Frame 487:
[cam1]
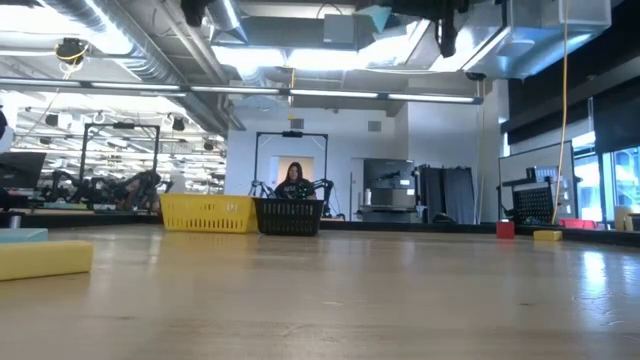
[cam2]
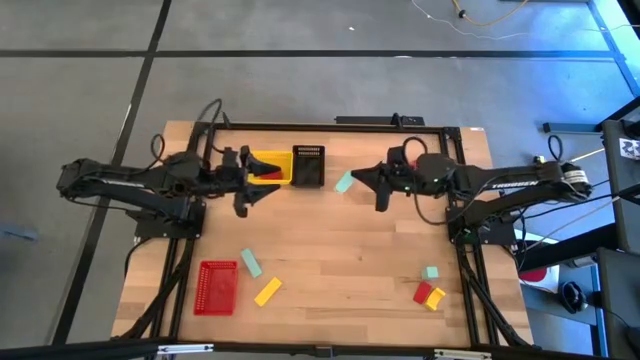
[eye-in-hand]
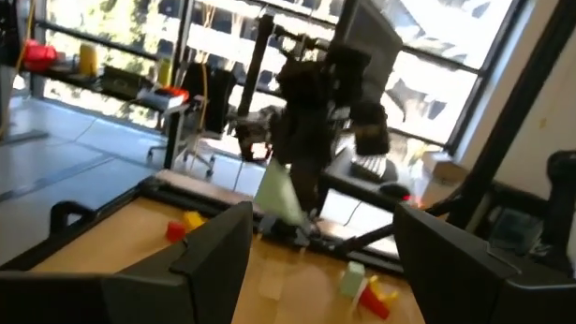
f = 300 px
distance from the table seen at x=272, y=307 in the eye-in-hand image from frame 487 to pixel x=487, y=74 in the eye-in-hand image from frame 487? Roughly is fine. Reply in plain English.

The distance of the table seen at x=272, y=307 in the eye-in-hand image from frame 487 from pixel x=487, y=74 in the eye-in-hand image from frame 487 is about 12 feet.

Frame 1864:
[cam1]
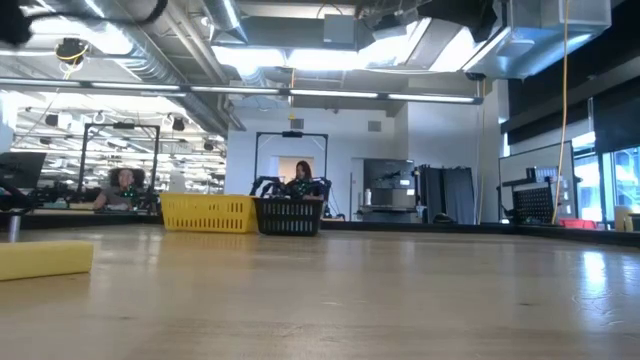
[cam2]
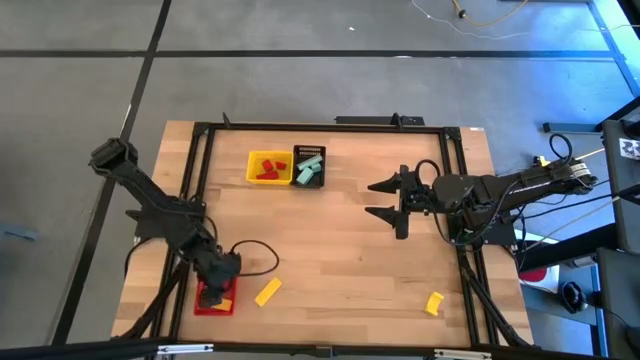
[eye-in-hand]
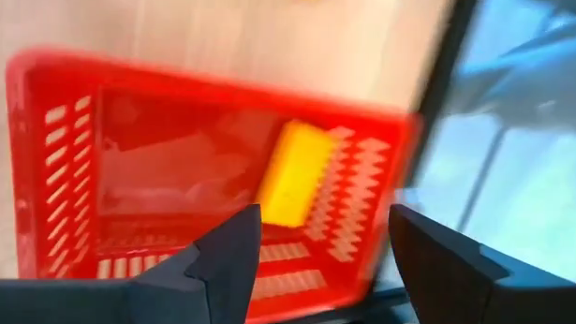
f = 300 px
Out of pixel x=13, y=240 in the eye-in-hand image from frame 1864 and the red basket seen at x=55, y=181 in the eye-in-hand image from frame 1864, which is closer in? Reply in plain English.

Depth-wise, of pixel x=13, y=240 in the eye-in-hand image from frame 1864 and the red basket seen at x=55, y=181 in the eye-in-hand image from frame 1864, the nearer is the red basket seen at x=55, y=181 in the eye-in-hand image from frame 1864.

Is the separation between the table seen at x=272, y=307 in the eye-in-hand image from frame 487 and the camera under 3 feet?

yes

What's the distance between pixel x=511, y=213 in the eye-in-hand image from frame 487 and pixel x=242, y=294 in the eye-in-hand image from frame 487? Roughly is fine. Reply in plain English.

Going straight from pixel x=511, y=213 in the eye-in-hand image from frame 487 to pixel x=242, y=294 in the eye-in-hand image from frame 487 covers 12 feet.

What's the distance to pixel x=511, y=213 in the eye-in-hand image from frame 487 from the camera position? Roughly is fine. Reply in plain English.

Seen from the camera, pixel x=511, y=213 in the eye-in-hand image from frame 487 lies at a depth of 11 feet.

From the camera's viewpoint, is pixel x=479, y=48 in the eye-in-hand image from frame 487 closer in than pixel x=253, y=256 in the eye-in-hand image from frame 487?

no

